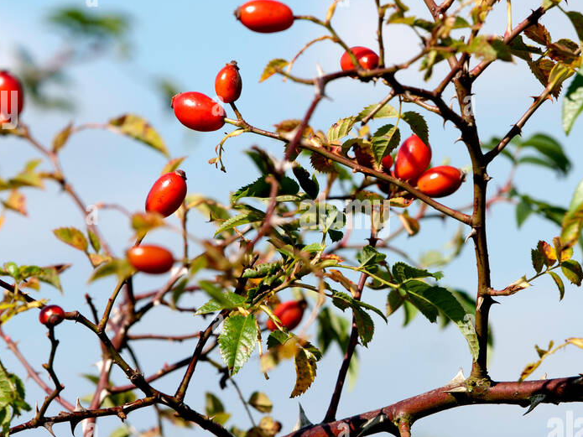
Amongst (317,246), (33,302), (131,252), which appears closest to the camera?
(131,252)

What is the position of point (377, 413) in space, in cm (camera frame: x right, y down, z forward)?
(23, 53, 255)

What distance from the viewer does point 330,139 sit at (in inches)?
105

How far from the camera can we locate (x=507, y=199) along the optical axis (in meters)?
2.14

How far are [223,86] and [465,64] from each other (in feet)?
2.27

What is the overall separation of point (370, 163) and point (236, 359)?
0.66m

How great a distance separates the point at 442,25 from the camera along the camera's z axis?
2.10 meters

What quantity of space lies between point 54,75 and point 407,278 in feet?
3.61

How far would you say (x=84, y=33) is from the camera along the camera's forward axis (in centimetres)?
190

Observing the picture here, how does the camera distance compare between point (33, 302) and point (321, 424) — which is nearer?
point (33, 302)

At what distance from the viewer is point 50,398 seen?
2.45 meters

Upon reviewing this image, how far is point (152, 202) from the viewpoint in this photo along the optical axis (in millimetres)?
2301

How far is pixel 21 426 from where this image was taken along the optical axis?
2479mm

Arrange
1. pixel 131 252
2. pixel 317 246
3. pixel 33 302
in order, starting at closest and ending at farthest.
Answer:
pixel 131 252
pixel 33 302
pixel 317 246

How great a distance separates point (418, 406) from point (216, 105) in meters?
0.97

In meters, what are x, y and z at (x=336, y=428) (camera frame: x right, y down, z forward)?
(0.12, 0.56, 2.54)

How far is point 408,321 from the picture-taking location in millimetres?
3280

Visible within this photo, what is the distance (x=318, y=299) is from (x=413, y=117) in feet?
2.24

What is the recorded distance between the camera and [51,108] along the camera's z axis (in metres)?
1.92

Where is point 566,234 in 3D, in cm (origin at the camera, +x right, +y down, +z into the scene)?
(60, 3, 205)

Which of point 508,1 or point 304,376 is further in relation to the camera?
point 304,376

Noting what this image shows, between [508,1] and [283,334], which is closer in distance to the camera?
[508,1]

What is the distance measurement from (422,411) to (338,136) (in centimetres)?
79
